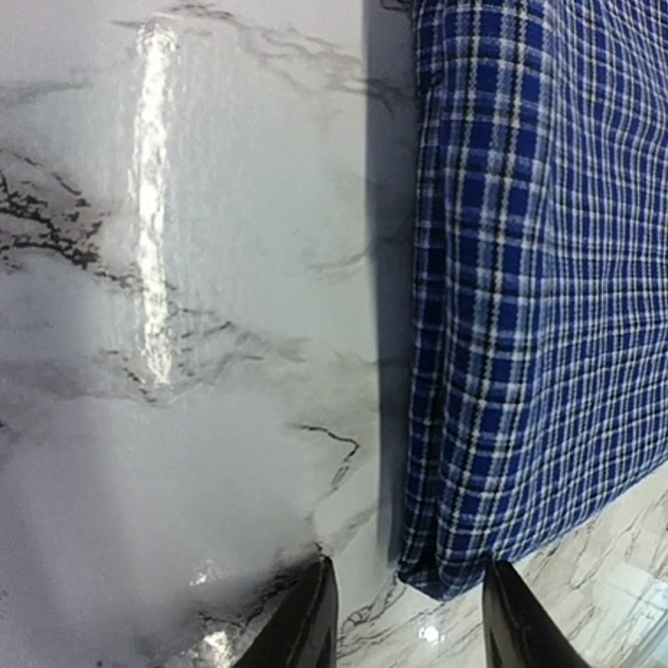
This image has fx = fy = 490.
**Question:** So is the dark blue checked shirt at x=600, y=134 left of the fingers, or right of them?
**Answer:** Right.

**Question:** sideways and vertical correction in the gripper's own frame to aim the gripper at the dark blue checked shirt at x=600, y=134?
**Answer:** 0.044 m right and 0.087 m up.

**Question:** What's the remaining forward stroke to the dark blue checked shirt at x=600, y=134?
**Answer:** 0.048 m.

